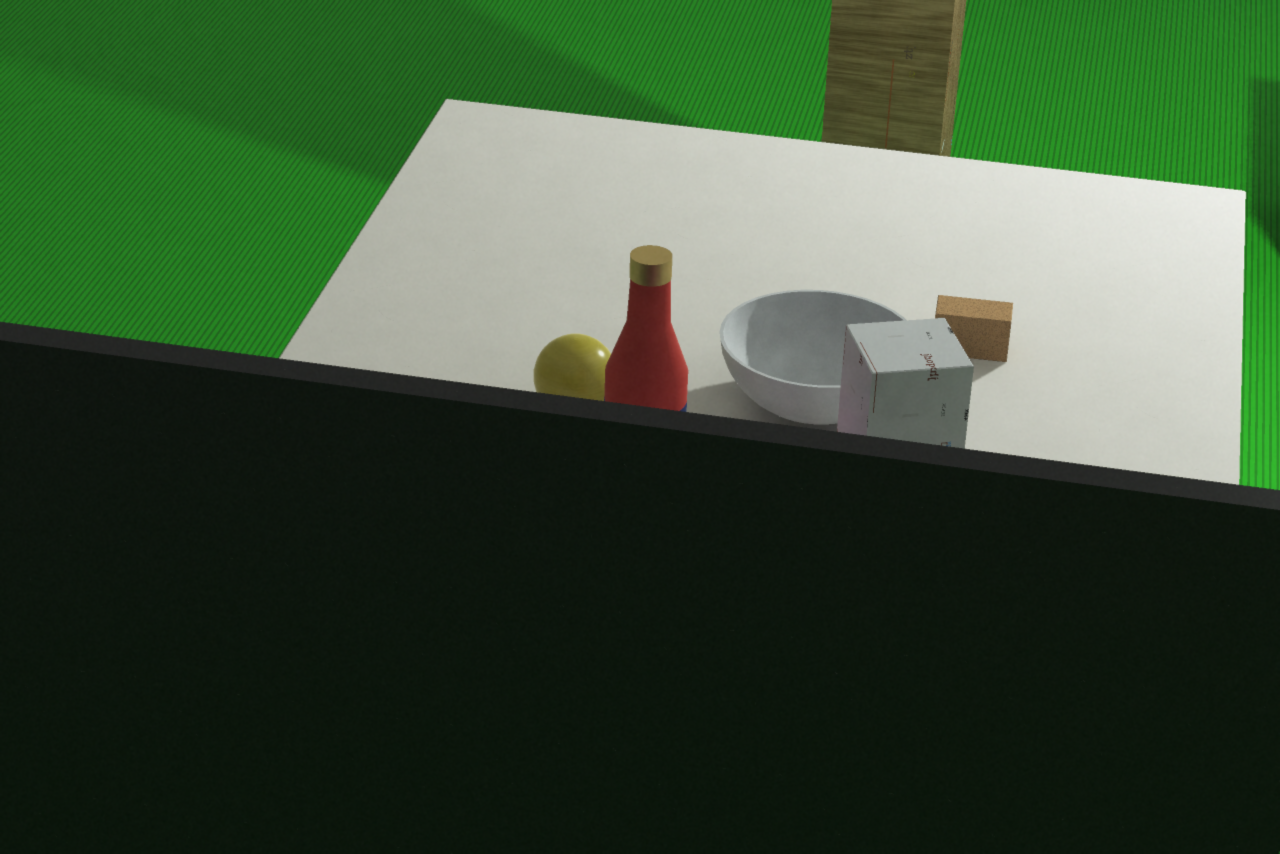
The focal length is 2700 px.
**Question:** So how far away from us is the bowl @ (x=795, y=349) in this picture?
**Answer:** about 222 centimeters

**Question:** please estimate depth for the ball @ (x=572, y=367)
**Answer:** about 211 centimeters

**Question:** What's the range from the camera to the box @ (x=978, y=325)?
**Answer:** about 224 centimeters

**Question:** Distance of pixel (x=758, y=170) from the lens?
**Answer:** about 255 centimeters

